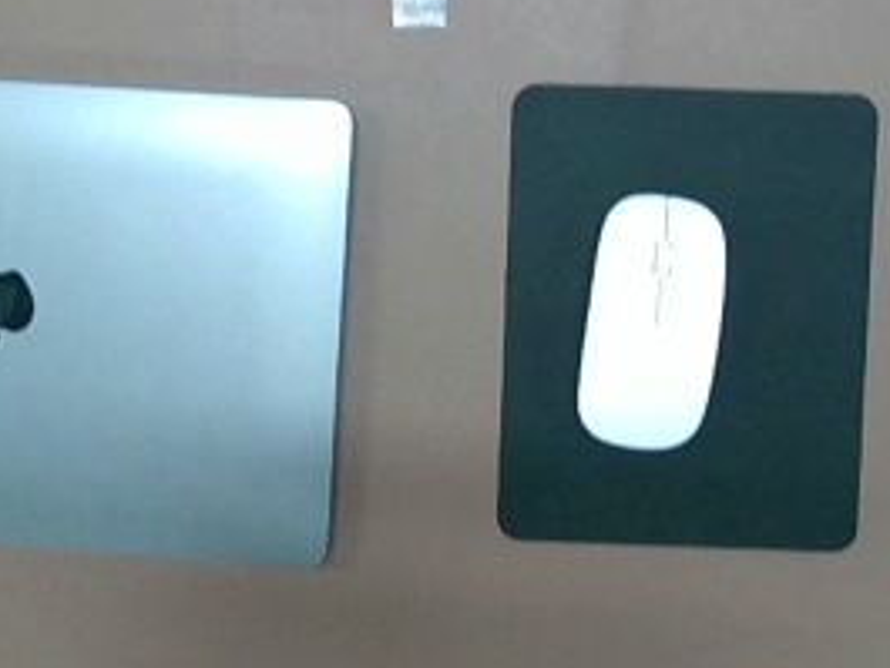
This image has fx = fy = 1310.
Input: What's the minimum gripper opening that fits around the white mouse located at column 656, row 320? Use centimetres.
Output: 5.9 centimetres
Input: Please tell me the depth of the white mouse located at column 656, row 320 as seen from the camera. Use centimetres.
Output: 58.7 centimetres
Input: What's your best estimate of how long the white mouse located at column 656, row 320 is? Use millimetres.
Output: 117 millimetres
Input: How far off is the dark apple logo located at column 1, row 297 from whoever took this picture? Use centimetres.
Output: 58.9 centimetres
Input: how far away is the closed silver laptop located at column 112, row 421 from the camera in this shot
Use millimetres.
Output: 590 millimetres
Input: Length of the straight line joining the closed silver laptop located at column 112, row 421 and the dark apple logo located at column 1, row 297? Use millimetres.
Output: 75 millimetres
